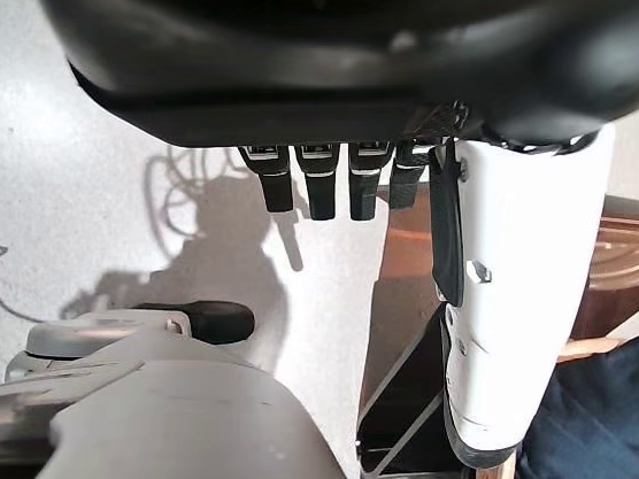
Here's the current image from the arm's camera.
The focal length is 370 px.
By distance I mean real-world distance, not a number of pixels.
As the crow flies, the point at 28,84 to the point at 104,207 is 6 inches.
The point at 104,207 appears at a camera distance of 19 inches.
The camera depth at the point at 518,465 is 10 inches.
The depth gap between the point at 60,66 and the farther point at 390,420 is 4 inches.
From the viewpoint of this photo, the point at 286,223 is 21 inches away.
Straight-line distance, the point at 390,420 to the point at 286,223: 13 inches.
